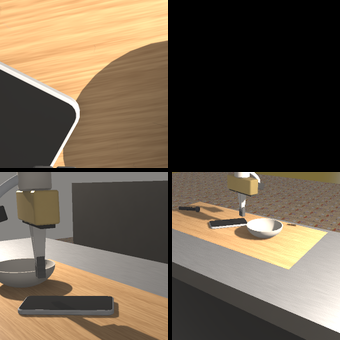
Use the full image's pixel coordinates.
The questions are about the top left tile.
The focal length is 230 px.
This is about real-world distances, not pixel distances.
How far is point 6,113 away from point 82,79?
47 millimetres

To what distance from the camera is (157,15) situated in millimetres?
126

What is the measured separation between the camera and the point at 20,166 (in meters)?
0.138

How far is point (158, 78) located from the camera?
134mm

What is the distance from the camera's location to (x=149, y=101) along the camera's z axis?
0.137 m

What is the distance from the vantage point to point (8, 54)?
0.427 ft

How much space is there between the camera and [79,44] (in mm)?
129

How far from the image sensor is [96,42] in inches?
5.08

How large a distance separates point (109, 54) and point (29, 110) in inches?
2.14

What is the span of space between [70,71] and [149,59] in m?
0.045

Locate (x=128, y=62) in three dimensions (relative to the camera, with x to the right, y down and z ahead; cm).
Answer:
(2.5, -1.2, 13.2)

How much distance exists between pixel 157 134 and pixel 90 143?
0.041 m

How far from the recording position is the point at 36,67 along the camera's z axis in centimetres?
13.2

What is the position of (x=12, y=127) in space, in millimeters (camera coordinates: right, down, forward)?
(-41, 25, 132)

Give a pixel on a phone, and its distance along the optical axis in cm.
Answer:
(5, 122), 13.1 cm
